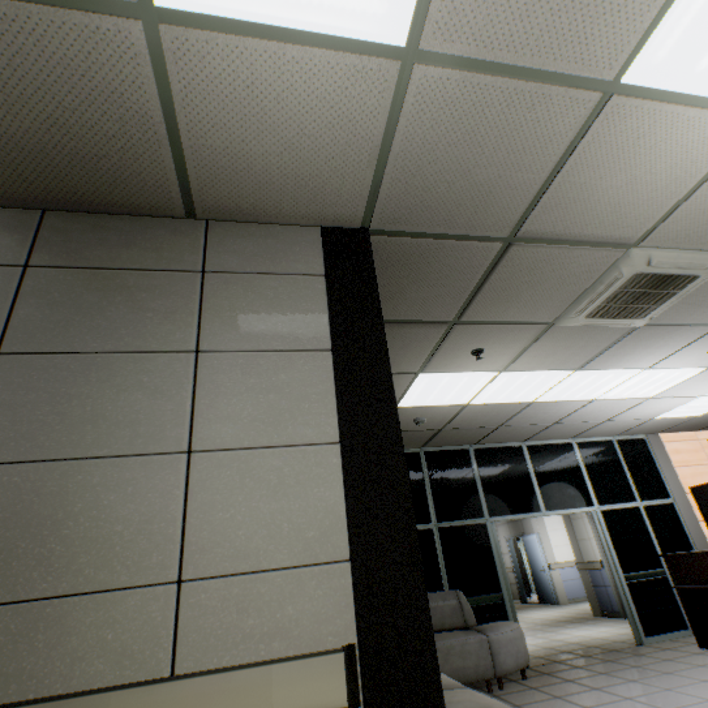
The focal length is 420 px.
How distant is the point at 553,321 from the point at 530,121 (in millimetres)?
2214

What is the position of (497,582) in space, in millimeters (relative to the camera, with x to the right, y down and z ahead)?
(2252, 3571, 6443)

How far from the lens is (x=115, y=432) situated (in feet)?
5.82

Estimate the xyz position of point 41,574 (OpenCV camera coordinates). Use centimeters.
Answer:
(-110, 78, 150)

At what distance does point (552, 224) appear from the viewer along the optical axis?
2.70m

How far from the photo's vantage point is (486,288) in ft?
10.7

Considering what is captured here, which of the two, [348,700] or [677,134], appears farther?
[677,134]

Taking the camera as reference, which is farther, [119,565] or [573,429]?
[573,429]

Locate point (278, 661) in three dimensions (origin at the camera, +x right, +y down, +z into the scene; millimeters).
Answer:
(-261, 1069, 1449)

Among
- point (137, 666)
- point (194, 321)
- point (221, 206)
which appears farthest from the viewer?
point (221, 206)

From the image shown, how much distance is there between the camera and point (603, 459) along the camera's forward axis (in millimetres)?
7812

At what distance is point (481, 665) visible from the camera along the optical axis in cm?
509

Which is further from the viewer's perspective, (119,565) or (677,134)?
(677,134)

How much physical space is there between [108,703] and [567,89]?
299cm

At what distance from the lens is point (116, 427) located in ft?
5.86

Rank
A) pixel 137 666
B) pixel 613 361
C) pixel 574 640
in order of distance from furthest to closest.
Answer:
pixel 574 640, pixel 613 361, pixel 137 666

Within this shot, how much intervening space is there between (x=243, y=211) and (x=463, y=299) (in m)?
1.84

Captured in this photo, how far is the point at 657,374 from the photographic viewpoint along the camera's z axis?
5327 millimetres

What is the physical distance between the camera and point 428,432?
648cm

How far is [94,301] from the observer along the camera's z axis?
205 centimetres

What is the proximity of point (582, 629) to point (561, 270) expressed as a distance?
8.55 metres

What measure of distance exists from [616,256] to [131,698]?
3.66m

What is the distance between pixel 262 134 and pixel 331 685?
228cm
